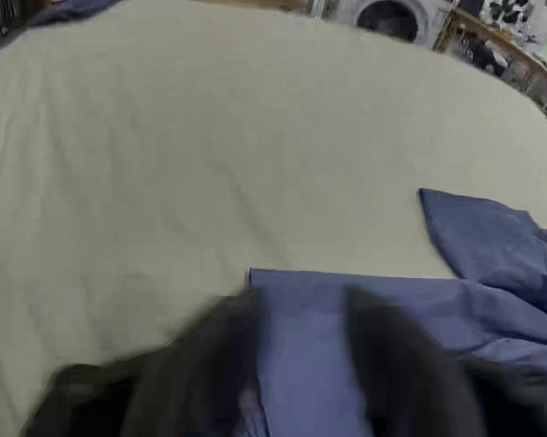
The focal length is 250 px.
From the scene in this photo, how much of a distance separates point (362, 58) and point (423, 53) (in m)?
0.358

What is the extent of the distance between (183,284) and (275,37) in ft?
1.703

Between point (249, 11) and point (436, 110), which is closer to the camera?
point (436, 110)

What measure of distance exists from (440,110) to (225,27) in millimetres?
501

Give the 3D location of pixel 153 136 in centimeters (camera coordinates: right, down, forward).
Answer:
(-13.9, -8.8, 26.2)

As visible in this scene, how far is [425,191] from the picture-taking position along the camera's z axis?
0.904ft

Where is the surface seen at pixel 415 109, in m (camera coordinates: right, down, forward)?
(0.256, -0.190, 0.382)

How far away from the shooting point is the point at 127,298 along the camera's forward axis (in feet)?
0.592

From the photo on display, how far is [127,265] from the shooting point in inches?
7.56

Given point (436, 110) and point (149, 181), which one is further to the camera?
point (436, 110)

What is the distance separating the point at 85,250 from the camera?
18.9 cm

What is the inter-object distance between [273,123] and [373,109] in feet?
0.583

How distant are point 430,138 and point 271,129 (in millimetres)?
261

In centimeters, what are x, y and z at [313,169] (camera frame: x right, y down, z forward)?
(4.3, -5.3, 27.3)

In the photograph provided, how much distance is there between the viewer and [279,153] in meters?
0.278

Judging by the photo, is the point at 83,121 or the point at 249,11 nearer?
the point at 83,121

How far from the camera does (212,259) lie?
20.9 centimetres

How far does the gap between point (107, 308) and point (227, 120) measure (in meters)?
0.241

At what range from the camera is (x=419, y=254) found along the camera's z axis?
0.237 metres

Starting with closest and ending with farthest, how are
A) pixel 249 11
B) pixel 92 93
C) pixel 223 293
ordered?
pixel 223 293, pixel 92 93, pixel 249 11

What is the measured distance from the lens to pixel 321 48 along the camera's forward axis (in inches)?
18.15

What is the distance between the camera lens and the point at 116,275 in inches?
7.33

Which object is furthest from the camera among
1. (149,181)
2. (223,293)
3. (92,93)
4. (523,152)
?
(523,152)
